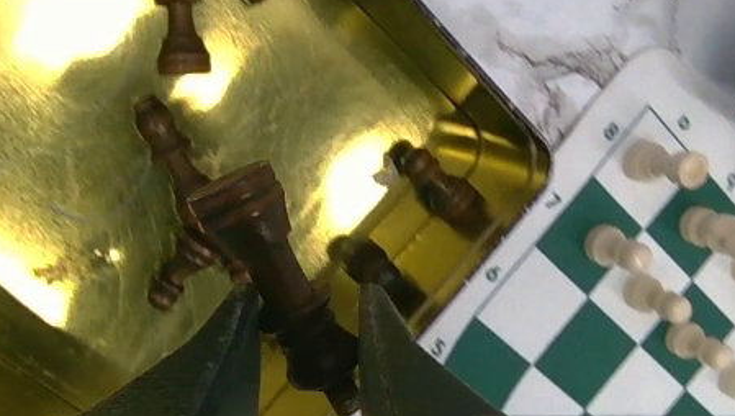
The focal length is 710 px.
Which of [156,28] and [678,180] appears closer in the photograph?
[156,28]

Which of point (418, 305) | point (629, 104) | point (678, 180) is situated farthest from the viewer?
point (629, 104)

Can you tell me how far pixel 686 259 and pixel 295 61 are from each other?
7.55 inches

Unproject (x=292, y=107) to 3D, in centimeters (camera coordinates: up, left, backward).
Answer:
(3.5, 2.6, -24.5)

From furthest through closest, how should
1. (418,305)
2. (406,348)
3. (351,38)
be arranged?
(351,38) → (418,305) → (406,348)

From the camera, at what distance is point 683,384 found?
1.066 feet

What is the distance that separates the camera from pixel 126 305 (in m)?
0.239

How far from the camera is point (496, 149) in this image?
246 mm

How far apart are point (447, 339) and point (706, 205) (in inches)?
5.08

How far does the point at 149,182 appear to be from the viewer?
0.234m

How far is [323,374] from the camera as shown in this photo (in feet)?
0.461

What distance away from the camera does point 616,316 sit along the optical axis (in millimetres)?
306

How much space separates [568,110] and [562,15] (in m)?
0.037

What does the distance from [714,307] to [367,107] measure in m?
0.188

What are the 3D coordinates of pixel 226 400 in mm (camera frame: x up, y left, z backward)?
(-23, 17, -85)

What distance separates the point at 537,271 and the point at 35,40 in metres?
0.203

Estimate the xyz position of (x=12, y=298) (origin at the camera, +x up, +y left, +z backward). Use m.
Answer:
(-0.030, 0.116, -0.227)

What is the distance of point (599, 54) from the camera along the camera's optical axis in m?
0.281

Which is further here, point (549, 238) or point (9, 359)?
point (549, 238)

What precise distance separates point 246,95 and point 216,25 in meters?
0.025

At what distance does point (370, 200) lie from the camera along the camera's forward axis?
0.853ft

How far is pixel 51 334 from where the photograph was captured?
0.234 metres
